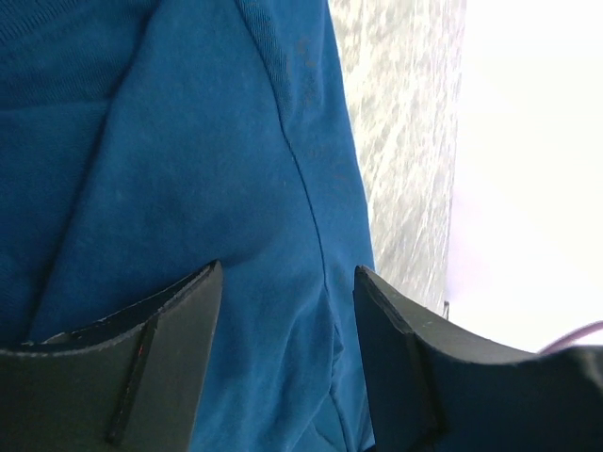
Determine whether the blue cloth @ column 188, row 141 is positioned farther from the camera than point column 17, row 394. yes
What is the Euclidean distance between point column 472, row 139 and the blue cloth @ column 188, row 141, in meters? 0.587 meters
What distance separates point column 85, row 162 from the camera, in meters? 0.098 meters
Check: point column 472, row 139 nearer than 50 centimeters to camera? no
